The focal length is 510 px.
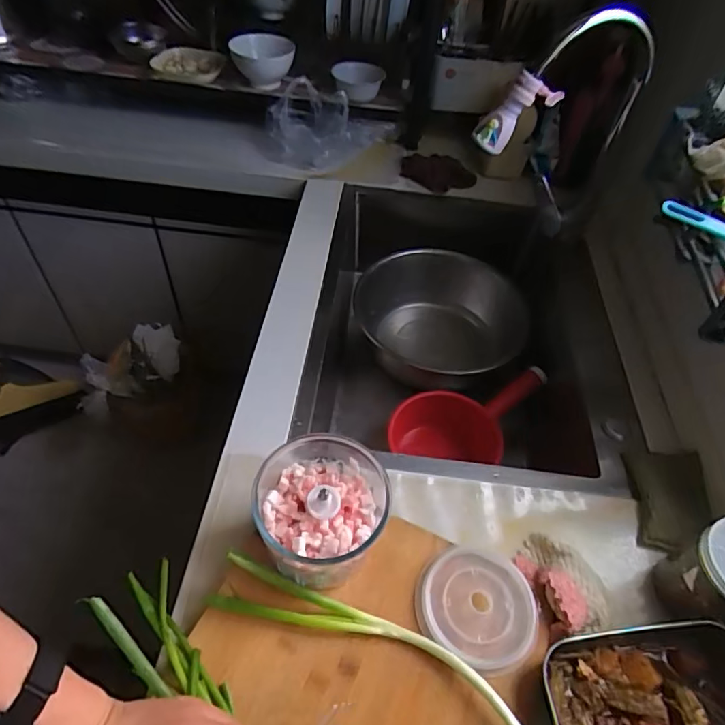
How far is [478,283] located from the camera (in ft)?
3.286

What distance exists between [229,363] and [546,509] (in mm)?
1078

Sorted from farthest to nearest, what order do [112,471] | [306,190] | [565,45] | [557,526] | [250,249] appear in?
1. [112,471]
2. [250,249]
3. [306,190]
4. [565,45]
5. [557,526]

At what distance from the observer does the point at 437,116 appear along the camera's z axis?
3.621 ft

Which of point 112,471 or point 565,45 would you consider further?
point 112,471

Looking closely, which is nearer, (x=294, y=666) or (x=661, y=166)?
(x=294, y=666)

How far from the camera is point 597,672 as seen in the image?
455 millimetres

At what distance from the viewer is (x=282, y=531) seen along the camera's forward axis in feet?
1.432

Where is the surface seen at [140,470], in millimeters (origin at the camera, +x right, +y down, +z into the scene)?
(-633, 308, 1449)

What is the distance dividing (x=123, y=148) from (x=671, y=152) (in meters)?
0.980

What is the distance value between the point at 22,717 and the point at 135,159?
0.967 metres

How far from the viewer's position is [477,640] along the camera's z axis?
0.461 metres

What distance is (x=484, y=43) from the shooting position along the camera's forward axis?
1.114 metres

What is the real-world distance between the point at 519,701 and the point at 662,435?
47.0 centimetres

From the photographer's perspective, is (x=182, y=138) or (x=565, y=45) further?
(x=182, y=138)

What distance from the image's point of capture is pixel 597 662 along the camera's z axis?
18.10 inches

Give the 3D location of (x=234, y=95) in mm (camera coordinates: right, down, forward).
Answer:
(-266, -551, 1050)

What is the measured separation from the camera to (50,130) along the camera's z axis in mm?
1036

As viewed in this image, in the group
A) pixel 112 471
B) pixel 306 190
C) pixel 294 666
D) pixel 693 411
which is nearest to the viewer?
pixel 294 666

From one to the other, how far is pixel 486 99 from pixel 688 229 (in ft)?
2.134

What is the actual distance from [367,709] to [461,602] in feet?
0.401

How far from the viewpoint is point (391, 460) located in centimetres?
59.7

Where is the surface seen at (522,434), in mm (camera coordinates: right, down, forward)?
(288, 130, 915)
